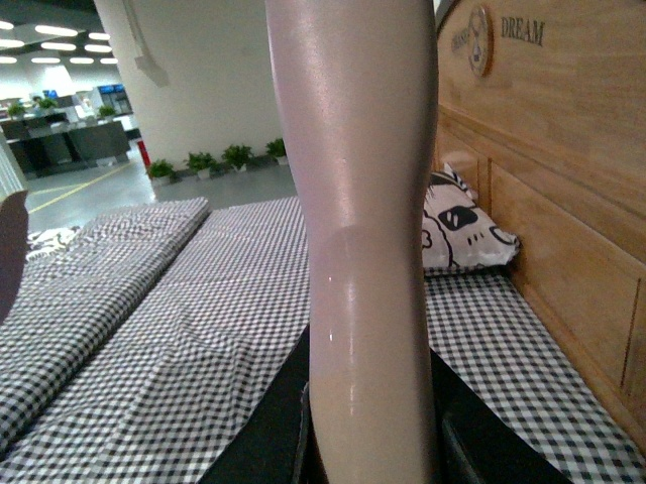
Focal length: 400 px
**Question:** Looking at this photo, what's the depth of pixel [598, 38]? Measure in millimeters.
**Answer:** Pixel [598, 38] appears at a camera distance of 526 millimeters.

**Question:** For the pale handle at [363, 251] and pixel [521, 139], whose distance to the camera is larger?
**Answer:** In terms of distance to the camera, between the pale handle at [363, 251] and pixel [521, 139] the larger belongs to pixel [521, 139].

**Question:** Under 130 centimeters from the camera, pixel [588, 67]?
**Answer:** Yes.

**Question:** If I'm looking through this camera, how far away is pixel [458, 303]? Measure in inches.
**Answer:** Along the camera's viewing axis, pixel [458, 303] is 34.7 inches out.

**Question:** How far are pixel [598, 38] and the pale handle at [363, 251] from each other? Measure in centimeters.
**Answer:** As the crow flies, pixel [598, 38] to the pale handle at [363, 251] is 63.7 centimeters.

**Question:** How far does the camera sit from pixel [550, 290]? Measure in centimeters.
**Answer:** The range from the camera to pixel [550, 290] is 73.6 centimeters.

